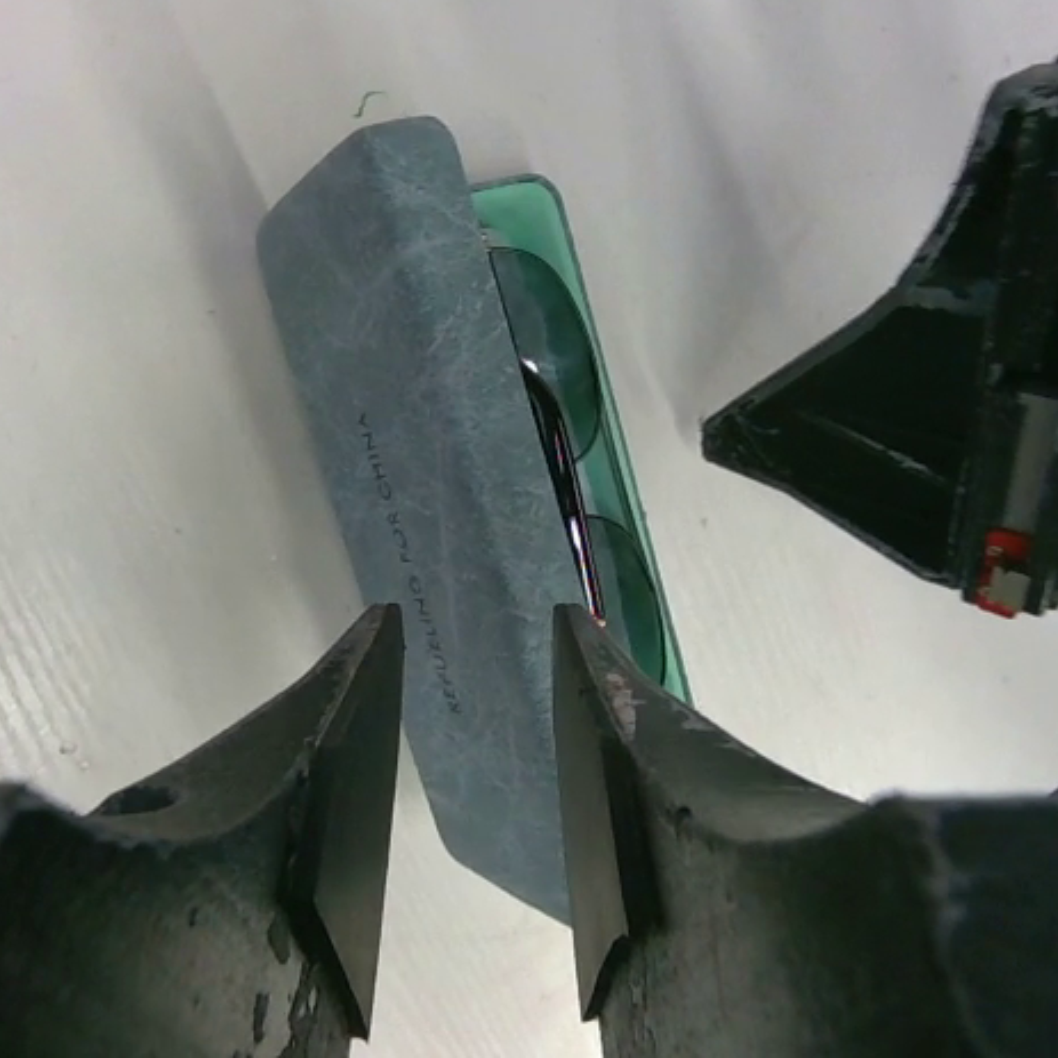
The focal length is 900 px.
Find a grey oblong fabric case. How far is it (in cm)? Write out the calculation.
Position in the image: (373, 259)
Edges: (341, 144), (559, 918)
Span in pixels = √((559 - 341)² + (918 - 144)²) = 804 px
Real span ≈ 15.3 cm
Depth = focal length × real span / span in pixels = 900 × 15.3 / 804 = 17.1 cm
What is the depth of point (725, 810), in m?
0.07
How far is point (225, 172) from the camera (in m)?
0.22
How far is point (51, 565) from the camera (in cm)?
20.9
